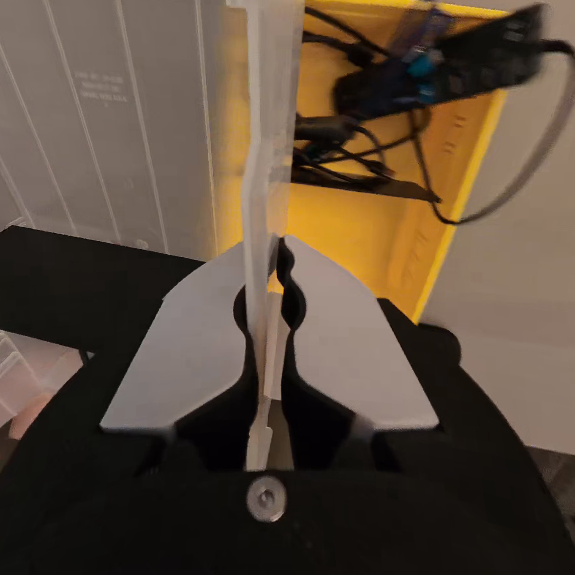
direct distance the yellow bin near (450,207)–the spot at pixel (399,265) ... 4.7 in
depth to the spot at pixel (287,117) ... 4.6 in
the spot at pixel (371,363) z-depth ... 3.1 in
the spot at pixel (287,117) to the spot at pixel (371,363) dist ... 3.5 in
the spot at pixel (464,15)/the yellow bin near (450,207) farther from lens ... The yellow bin near (450,207)
